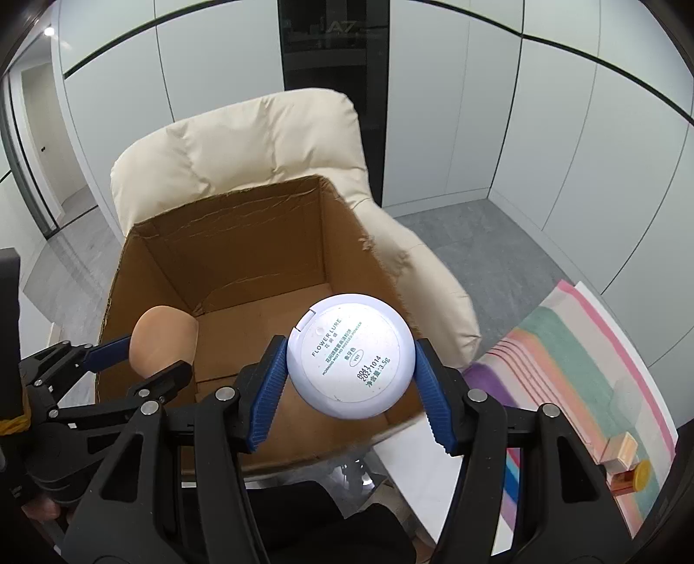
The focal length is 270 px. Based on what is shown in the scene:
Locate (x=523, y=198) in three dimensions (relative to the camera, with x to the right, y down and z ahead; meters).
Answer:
(0.945, -0.406, 1.174)

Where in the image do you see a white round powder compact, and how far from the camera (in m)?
[351,356], 0.105 m

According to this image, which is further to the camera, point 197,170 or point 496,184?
point 496,184

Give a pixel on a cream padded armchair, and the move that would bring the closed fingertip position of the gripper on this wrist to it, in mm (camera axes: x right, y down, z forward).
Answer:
(243, 143), offset (-200, -281, 305)

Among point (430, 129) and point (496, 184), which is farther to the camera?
point (496, 184)

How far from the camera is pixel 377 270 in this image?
0.764 ft

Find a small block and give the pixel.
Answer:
[625,447]

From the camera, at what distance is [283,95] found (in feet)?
1.405

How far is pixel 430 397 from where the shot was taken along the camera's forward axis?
3.40 inches

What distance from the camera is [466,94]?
897 mm

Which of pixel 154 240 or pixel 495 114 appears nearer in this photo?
pixel 154 240

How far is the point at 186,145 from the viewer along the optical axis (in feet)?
1.294

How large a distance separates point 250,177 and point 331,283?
0.262 meters

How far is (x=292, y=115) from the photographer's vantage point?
1.435 ft

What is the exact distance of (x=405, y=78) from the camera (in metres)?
0.784

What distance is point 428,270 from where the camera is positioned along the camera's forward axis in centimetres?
35.8

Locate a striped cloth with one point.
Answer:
(577, 347)

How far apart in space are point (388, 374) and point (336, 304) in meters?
0.037

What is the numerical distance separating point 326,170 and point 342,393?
1.503 ft

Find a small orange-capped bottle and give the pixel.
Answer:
(629, 477)

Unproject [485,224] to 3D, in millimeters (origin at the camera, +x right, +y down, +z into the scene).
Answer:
(727, -257, 1269)

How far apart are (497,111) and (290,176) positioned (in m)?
1.175
